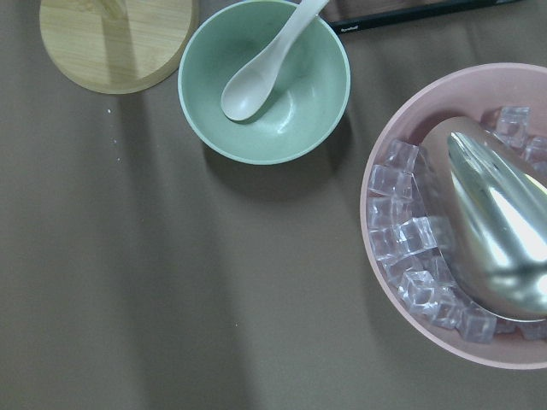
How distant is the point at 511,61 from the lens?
0.365 m

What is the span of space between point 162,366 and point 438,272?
0.241 metres

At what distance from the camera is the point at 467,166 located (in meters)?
0.285

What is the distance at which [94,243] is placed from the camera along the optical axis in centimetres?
35.6

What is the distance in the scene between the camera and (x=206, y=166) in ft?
1.186

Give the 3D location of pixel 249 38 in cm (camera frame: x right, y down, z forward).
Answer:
(-2.2, -14.5, 34.7)

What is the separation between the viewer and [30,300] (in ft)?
1.155

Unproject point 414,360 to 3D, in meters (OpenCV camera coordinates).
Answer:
(0.121, 0.134, 0.339)

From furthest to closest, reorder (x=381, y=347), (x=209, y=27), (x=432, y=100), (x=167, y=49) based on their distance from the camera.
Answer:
(x=167, y=49) → (x=381, y=347) → (x=209, y=27) → (x=432, y=100)

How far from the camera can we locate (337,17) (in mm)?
369

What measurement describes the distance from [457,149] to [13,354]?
1.341ft

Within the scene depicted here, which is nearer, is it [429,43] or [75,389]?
[75,389]

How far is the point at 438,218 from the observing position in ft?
0.956

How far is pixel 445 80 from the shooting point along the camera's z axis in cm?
26.8

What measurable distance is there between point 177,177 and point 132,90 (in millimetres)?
93

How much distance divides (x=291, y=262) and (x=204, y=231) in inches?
3.27

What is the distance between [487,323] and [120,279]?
296 millimetres

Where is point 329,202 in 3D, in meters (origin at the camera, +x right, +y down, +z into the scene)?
(0.049, -0.002, 0.355)

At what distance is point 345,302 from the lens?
0.346m

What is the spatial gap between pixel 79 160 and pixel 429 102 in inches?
11.98

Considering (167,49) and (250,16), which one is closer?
(250,16)

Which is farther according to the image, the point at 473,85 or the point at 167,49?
the point at 167,49

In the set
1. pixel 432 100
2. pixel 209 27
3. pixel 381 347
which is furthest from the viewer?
pixel 381 347
